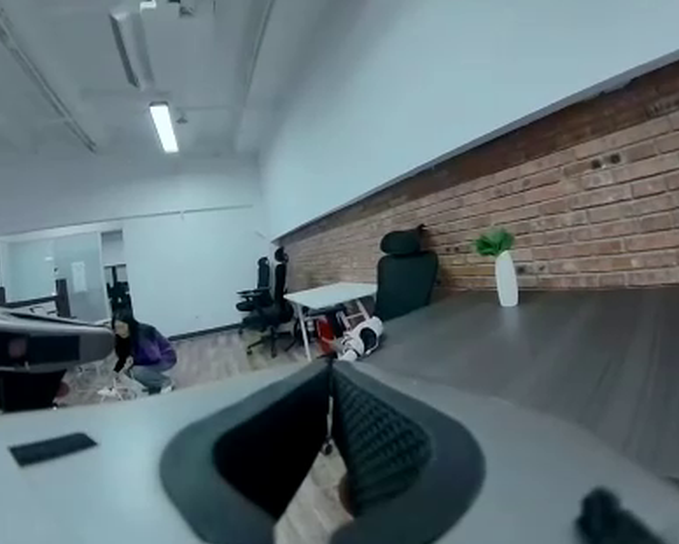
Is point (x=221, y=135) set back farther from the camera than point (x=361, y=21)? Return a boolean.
true
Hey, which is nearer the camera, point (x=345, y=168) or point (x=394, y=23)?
point (x=394, y=23)
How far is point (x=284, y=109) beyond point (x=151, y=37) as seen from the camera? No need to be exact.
5 ft
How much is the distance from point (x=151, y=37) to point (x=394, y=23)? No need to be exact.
6 ft
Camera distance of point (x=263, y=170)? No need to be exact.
14 ft
